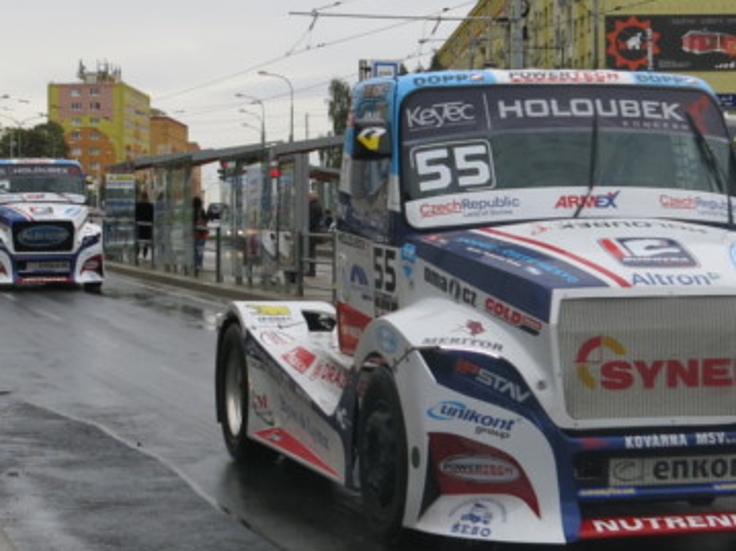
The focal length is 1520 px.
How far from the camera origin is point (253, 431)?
388 inches

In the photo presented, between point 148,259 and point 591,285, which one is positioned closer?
point 591,285

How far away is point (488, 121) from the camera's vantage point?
814 centimetres

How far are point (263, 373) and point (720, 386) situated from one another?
136 inches

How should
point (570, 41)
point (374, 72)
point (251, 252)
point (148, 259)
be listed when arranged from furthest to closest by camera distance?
1. point (570, 41)
2. point (148, 259)
3. point (251, 252)
4. point (374, 72)

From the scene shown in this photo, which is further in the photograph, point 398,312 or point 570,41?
point 570,41

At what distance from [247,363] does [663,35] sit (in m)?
56.1

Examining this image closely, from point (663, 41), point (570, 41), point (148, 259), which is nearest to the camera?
point (148, 259)

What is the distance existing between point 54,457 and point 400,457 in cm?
391

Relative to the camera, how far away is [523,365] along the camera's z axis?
22.5 ft

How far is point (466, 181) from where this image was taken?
314 inches

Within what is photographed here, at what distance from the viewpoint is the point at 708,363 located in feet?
22.7

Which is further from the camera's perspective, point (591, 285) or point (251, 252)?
point (251, 252)

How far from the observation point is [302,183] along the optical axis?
24.9m

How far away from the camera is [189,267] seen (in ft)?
108

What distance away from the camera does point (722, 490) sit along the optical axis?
7.01 meters

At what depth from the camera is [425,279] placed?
7703 mm

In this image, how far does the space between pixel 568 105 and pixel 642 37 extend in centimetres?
5695

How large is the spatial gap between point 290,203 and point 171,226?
368 inches

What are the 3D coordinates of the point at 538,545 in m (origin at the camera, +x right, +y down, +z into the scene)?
(0.81, 1.29, 7.40)

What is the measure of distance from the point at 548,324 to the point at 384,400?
1060mm

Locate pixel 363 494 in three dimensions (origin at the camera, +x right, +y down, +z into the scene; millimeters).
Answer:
(-23, 1099, 7709)

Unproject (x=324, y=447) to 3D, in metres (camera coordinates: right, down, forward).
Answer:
(-0.24, 0.95, 8.48)
